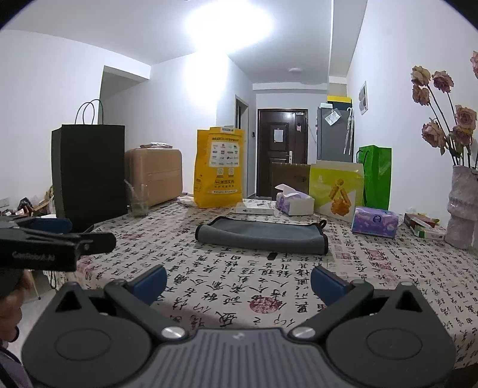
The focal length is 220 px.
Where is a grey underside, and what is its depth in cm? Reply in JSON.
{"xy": [251, 235], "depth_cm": 52.3}
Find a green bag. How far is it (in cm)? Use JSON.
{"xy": [375, 159], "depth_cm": 65.0}
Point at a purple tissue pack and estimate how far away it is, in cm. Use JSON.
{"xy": [369, 221], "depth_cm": 54.4}
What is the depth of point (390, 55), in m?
1.01
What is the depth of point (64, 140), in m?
0.47
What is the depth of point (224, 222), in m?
0.61
